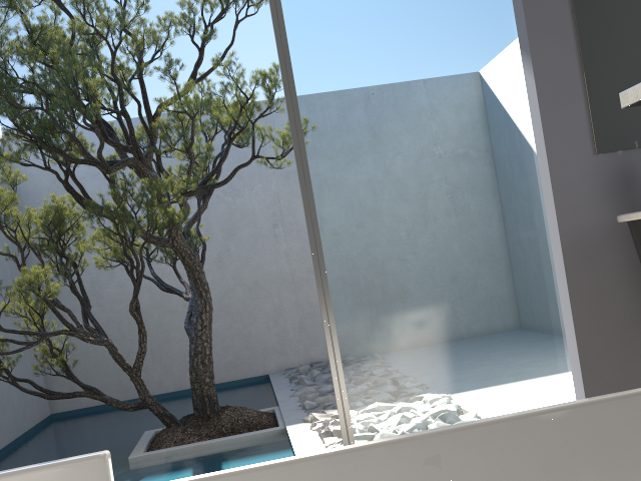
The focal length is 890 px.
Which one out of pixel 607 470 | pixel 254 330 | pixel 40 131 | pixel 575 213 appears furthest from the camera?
pixel 254 330

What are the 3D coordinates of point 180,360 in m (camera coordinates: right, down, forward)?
(-1.40, 1.20, 8.95)

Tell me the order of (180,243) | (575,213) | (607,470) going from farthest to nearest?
1. (180,243)
2. (575,213)
3. (607,470)

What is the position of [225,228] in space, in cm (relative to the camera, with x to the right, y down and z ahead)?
(-95, -11, 905)

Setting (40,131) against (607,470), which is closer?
(607,470)

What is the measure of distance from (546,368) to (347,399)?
30.3 inches

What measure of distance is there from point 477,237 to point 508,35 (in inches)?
30.4

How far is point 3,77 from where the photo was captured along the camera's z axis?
16.1ft

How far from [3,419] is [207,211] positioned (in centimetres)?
289

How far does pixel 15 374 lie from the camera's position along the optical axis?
7.77 meters

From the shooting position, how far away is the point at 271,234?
9.09 metres

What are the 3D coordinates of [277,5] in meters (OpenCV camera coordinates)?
(-0.15, -0.84, 3.25)

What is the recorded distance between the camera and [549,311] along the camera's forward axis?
3303 millimetres

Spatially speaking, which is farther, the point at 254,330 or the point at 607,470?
the point at 254,330

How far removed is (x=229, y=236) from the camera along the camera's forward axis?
29.7 feet

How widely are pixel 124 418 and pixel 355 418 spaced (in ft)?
16.8

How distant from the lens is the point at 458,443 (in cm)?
155

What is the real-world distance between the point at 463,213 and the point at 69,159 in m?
2.95

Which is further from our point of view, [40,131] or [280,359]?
[280,359]

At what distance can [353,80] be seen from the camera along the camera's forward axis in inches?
129

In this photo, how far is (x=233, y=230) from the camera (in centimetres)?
906

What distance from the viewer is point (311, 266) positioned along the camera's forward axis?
9113mm

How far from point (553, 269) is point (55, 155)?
10.6ft
